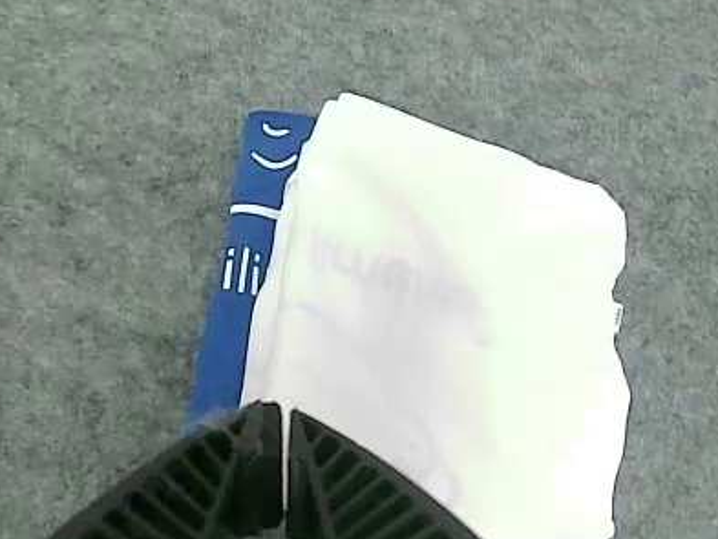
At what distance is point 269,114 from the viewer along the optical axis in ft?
1.177

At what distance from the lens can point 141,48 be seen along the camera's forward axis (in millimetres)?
375

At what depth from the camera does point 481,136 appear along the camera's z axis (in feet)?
1.400

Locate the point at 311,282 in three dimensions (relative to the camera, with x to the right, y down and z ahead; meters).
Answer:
(-0.018, 0.005, 0.312)

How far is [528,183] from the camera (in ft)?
1.105

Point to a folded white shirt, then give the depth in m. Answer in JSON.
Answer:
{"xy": [452, 322], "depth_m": 0.318}

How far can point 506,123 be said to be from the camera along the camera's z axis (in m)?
0.435

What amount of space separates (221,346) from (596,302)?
147mm

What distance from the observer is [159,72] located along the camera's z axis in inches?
14.75

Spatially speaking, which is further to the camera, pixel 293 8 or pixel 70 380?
pixel 293 8

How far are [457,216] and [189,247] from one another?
0.116 metres

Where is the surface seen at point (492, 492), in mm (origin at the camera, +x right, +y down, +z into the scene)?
(49, 82, 302)

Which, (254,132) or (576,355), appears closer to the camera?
(576,355)

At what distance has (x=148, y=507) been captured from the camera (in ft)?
0.344

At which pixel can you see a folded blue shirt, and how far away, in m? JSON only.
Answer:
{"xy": [236, 284], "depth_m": 0.329}

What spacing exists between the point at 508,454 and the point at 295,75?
0.676 ft

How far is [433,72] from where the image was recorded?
1.406ft

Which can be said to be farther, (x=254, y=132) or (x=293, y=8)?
(x=293, y=8)

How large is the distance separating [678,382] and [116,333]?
279 mm
